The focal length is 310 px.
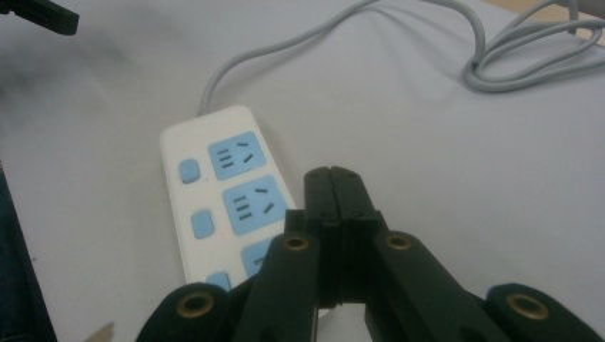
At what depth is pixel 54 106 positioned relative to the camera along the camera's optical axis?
297 millimetres

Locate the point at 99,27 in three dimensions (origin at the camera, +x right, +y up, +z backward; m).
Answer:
(-0.250, 0.177, -0.379)

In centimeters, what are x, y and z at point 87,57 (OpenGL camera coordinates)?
(-23.8, 12.6, -34.3)

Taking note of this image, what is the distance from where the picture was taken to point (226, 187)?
0.195m

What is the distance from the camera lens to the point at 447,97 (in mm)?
274

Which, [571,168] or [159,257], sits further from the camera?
[571,168]

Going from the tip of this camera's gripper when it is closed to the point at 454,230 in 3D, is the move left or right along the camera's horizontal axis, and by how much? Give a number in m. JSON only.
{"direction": "right", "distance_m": 0.091}

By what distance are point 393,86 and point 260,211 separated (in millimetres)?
182

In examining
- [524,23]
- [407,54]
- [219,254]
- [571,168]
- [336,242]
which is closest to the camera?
[336,242]

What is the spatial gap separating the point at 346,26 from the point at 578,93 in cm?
22.9

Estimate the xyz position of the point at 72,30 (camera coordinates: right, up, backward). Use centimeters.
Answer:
(-20.2, 12.3, -27.0)

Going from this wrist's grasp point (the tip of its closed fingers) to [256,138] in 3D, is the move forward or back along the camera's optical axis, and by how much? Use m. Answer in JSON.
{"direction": "forward", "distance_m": 0.106}

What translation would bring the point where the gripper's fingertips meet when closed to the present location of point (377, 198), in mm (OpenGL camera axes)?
(44, -13, -106)

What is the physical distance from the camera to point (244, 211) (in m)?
0.184

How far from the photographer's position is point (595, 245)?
192mm

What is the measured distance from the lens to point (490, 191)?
217 mm

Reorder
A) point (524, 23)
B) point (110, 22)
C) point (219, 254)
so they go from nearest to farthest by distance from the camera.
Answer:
point (219, 254)
point (524, 23)
point (110, 22)

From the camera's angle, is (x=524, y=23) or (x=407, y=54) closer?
(x=407, y=54)

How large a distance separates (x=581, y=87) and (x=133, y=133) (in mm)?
397

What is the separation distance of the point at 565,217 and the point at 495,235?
51 mm

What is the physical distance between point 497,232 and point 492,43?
20.3cm

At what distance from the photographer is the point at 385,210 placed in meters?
0.213

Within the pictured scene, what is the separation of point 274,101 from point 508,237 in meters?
0.208

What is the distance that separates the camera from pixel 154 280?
0.192 metres

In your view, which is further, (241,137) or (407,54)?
(407,54)

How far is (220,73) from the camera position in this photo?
0.913ft

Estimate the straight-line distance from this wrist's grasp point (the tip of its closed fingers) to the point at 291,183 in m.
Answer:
0.118
